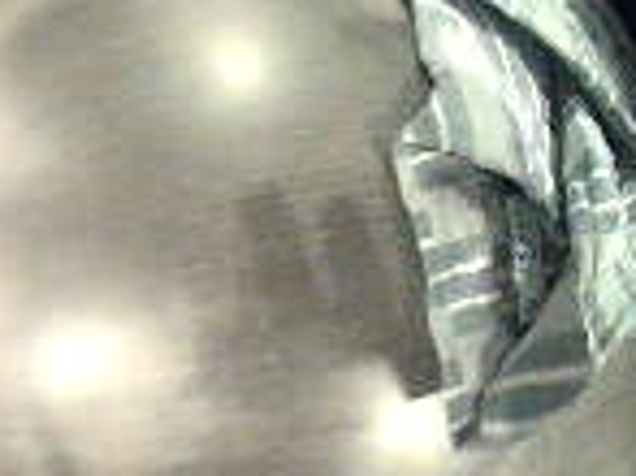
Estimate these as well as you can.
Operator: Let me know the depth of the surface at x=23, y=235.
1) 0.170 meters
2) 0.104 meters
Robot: 2)
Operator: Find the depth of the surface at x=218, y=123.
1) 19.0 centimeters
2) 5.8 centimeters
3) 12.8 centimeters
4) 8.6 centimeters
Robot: 3)
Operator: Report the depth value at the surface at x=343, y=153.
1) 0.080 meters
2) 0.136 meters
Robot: 2)
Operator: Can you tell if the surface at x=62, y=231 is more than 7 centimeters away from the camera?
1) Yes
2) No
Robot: 1)
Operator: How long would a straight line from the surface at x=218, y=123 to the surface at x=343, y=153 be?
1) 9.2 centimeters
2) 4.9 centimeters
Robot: 2)
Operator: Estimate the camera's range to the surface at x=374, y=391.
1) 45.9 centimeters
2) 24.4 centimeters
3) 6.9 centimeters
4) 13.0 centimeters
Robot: 4)
